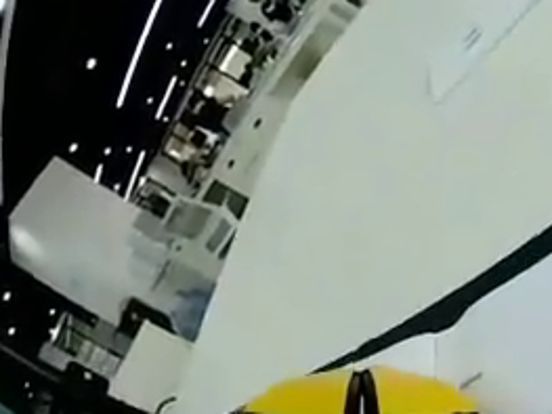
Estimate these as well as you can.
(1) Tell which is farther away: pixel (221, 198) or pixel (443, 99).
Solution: pixel (221, 198)
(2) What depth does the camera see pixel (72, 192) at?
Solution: about 444.9 cm
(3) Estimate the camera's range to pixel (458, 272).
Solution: about 13.2 cm
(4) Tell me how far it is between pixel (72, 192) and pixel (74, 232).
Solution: about 52.3 cm
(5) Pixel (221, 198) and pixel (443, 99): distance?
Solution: about 296.2 cm
